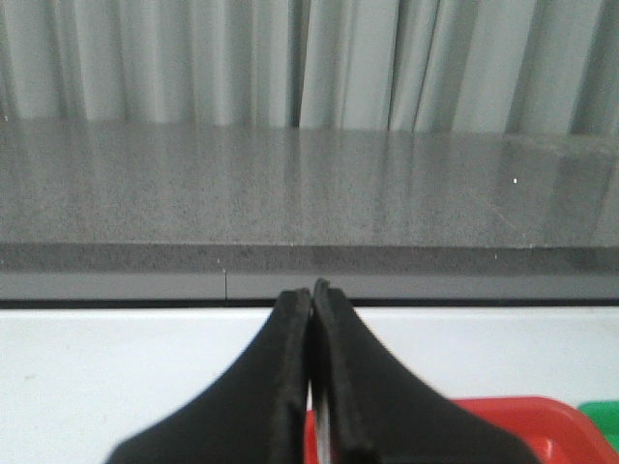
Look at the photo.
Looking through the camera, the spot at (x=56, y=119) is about 114 cm away.
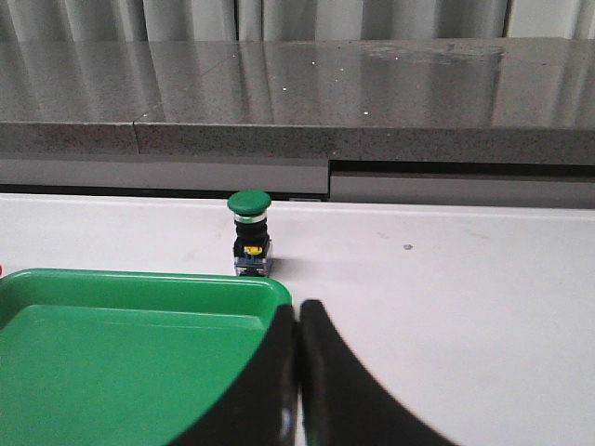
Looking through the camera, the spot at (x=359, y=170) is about 54 cm away.
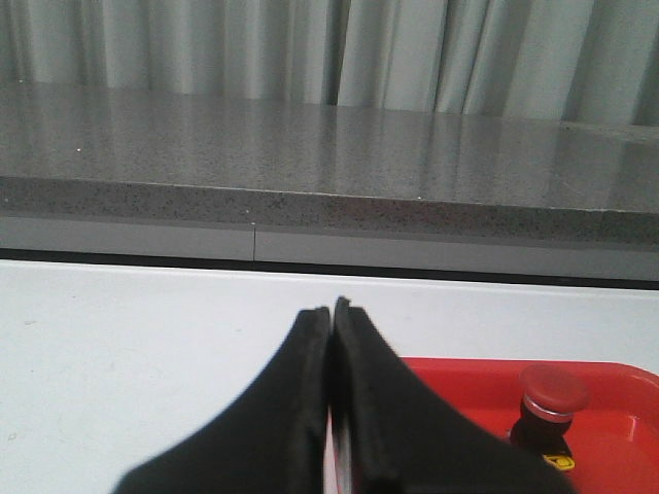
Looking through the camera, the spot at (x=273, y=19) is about 105 cm away.
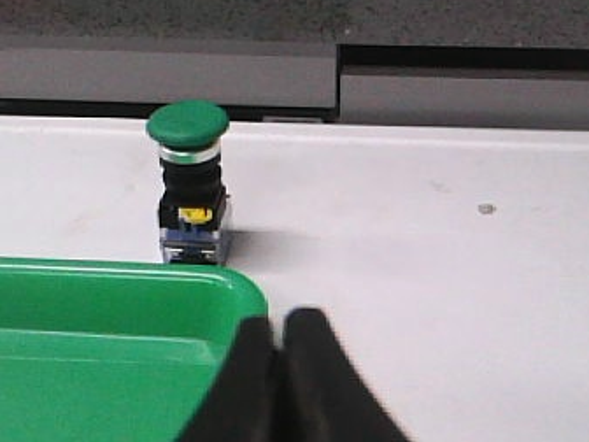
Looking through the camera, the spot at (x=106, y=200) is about 48 cm away.
